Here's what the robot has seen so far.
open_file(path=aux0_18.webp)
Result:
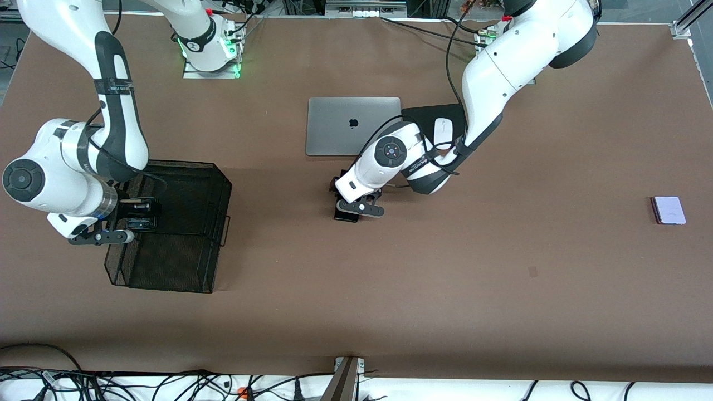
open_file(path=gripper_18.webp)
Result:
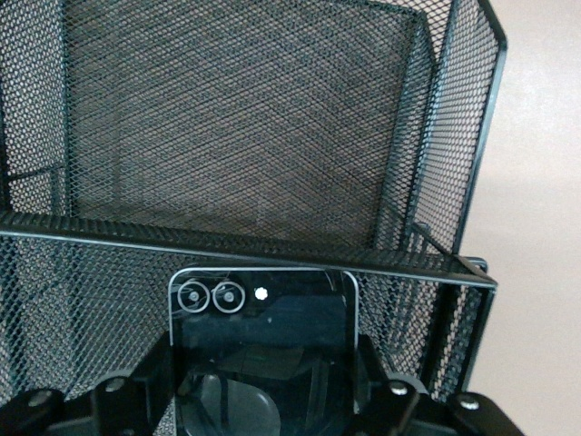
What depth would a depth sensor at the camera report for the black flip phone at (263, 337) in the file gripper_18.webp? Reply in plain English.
14.0 cm or so.
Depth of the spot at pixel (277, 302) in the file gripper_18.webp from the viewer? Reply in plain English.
Roughly 14.0 cm from the viewpoint.
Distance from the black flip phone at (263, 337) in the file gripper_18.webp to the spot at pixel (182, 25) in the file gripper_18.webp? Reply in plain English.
Estimated: 21.4 cm.
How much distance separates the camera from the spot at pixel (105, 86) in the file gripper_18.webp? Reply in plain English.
Estimated at 24.7 cm.
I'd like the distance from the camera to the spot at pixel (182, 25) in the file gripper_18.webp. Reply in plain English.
Close to 23.8 cm.
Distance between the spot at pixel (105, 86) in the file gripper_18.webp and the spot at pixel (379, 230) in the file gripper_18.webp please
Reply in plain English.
Somewhere around 22.8 cm.
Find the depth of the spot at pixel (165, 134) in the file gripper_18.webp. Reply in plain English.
Maybe 25.7 cm.
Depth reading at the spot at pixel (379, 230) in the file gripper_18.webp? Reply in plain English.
Roughly 27.8 cm.
